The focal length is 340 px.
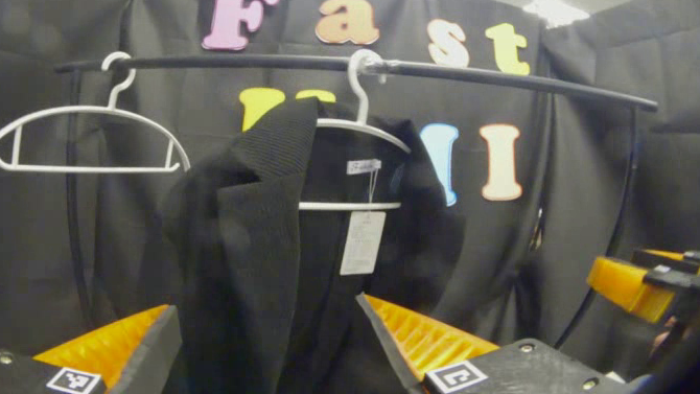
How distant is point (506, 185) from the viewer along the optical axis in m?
1.082

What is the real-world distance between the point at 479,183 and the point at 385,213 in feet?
2.659

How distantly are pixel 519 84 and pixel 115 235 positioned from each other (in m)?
1.353

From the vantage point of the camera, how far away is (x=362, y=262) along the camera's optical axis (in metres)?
0.397

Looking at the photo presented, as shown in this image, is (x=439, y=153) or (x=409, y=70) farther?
(x=439, y=153)

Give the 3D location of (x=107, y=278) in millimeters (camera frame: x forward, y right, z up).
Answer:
(1077, -949, -441)

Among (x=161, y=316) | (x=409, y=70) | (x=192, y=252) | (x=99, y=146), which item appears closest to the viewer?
(x=161, y=316)

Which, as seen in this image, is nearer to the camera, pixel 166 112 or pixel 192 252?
pixel 192 252

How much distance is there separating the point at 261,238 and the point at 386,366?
15.3 cm

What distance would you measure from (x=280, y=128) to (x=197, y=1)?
126.0 cm

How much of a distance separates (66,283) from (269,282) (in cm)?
108.1

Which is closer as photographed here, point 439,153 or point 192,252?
point 192,252

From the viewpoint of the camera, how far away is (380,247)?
41.2cm

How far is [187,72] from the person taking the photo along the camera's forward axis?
1081 mm

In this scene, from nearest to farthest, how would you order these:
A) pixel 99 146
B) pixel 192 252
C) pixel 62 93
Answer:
pixel 192 252, pixel 62 93, pixel 99 146

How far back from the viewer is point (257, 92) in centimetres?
112.1

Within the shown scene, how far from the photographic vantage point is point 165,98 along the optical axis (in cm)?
107.5

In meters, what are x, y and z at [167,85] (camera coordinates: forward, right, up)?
(1.070, -0.692, 0.479)

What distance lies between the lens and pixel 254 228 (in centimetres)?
22.9

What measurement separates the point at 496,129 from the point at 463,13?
52.4 centimetres

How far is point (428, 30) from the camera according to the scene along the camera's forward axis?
109.6 cm

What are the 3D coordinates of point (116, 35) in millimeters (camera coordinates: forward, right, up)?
(949, -924, 729)

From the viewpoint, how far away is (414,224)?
0.394 meters
